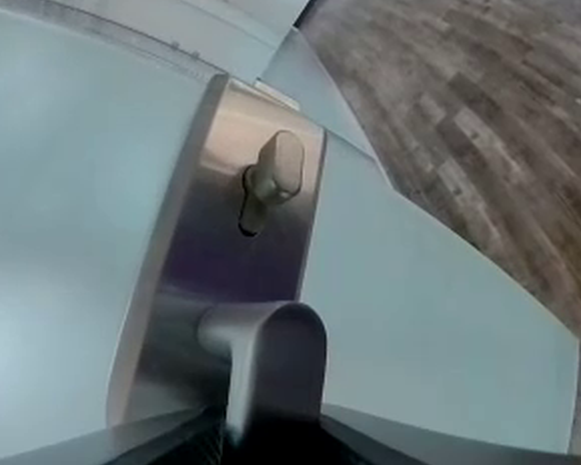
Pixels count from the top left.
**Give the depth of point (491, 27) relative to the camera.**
1.26 m

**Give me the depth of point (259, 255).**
0.13 m

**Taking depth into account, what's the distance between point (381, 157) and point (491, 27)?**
0.90 m

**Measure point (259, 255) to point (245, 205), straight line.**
0.02 m

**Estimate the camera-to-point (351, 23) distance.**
2.50 m

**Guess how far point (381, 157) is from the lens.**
1.64 m

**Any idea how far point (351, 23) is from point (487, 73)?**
1.74 m

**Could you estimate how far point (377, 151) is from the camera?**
1.69 m

